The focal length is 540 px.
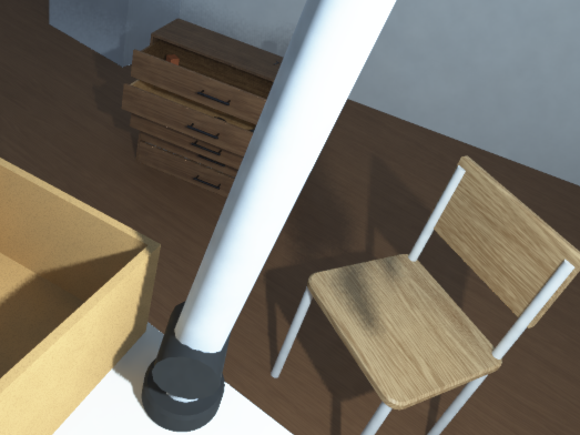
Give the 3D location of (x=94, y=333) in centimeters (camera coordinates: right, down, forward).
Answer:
(-21.7, 12.8, 60.3)

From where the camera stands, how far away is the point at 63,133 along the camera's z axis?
251.5cm

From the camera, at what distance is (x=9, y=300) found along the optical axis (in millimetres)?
740

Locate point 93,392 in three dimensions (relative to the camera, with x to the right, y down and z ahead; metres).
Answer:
(-0.245, 0.217, 0.678)

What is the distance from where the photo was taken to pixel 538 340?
2313 mm

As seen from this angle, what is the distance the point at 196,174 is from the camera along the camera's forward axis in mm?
2434

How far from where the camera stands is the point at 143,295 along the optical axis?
0.690 metres

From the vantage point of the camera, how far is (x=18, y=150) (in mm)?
2337

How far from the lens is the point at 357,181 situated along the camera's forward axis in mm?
2887

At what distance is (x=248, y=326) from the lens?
1.948 metres

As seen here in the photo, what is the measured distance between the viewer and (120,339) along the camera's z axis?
686 millimetres

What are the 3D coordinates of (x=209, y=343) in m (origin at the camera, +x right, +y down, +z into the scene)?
(-0.088, 0.136, 0.593)
